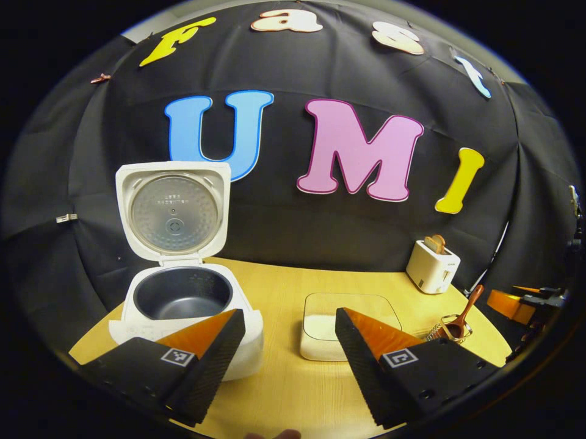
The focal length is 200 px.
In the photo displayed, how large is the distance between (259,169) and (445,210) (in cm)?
65.0

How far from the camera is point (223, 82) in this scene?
40.1 centimetres

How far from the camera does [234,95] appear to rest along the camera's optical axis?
0.419 m

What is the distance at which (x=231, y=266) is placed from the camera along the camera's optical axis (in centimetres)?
67.5

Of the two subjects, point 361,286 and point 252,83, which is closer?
point 252,83

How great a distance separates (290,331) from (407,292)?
44.0 centimetres

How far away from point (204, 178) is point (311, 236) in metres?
0.389

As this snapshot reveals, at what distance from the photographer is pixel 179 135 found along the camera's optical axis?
1.506ft

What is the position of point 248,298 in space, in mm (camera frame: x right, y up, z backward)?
(-128, -256, -507)

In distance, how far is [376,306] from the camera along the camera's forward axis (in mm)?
394

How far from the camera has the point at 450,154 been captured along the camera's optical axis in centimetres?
45.6

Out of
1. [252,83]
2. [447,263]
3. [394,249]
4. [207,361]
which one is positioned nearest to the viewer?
[207,361]

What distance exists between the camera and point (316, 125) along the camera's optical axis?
0.461m

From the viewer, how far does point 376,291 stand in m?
0.575

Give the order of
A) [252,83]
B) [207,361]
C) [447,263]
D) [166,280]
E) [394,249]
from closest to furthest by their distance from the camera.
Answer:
[207,361] < [166,280] < [252,83] < [447,263] < [394,249]

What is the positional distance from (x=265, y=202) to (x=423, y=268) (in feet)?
1.949

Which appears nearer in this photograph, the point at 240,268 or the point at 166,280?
the point at 166,280

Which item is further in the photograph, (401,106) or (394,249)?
(394,249)

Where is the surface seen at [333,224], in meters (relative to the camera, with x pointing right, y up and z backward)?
(0.126, -0.016, -0.599)

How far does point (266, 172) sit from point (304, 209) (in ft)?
0.540

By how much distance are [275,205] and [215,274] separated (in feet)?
0.941

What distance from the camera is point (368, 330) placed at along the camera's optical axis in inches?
3.80

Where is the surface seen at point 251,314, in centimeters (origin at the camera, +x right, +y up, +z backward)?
(-5.7, -14.9, -23.8)
